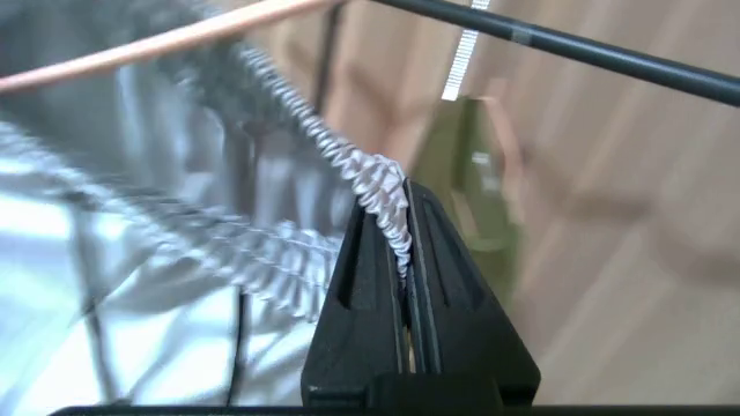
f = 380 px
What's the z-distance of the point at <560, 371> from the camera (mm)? 723 mm
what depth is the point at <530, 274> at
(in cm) 64.3 cm
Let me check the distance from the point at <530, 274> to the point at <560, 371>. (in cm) 23.8 cm
